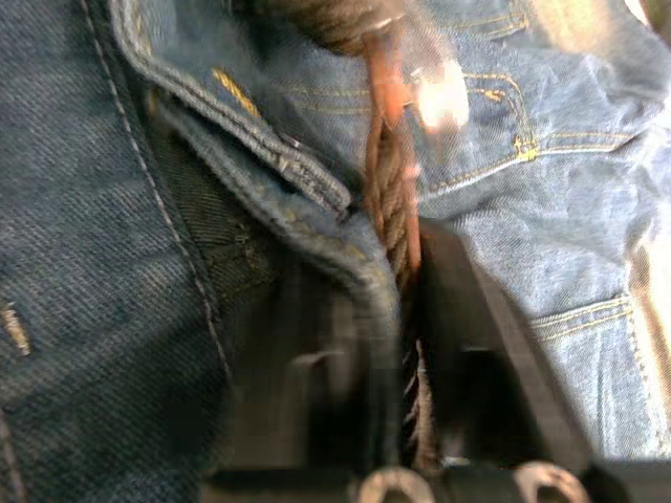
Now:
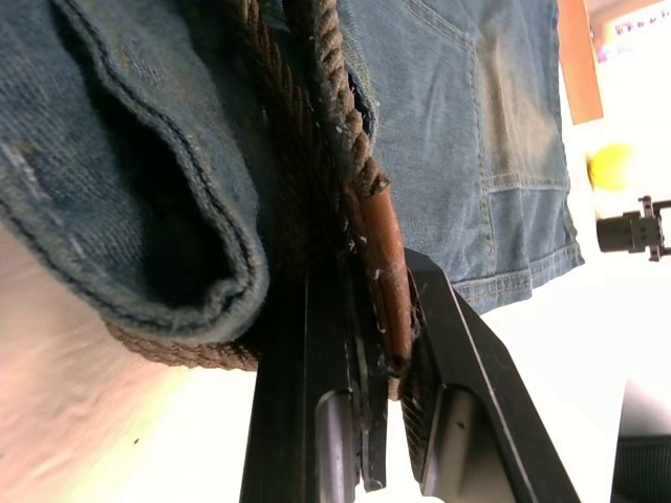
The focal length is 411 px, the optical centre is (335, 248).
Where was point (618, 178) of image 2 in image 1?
out of view
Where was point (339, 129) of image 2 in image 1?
moved
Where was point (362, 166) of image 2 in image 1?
moved
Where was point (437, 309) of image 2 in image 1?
on the gripper
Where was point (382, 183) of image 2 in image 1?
moved
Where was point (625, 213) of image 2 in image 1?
out of view
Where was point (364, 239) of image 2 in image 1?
moved
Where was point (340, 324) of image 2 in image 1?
on the gripper
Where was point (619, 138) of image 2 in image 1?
out of view
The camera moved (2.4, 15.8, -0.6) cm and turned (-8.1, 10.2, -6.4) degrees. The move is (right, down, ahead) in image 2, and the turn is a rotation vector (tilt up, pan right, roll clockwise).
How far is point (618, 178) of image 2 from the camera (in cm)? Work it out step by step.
Match in image 1: out of view, so can't triangulate
Estimated depth ~ 56.5 cm
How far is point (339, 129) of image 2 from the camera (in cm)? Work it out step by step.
Match in image 1: it moved, so can't triangulate
Estimated depth ~ 7.5 cm
